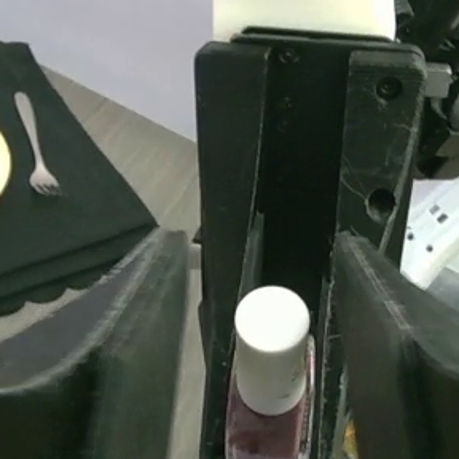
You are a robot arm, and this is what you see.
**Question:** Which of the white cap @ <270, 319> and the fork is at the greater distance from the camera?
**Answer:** fork

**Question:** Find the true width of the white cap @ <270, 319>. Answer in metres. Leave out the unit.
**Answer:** 0.015

